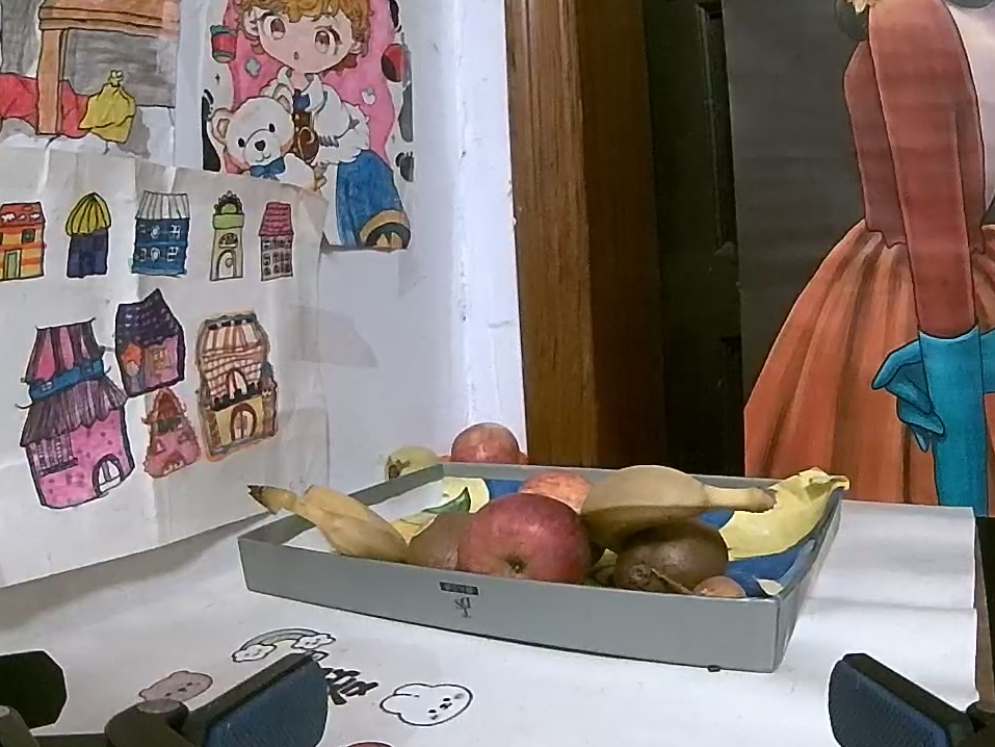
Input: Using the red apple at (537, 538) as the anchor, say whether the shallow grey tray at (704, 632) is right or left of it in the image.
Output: right
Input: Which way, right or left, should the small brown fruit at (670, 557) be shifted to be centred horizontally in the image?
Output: left
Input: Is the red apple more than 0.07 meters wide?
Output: No
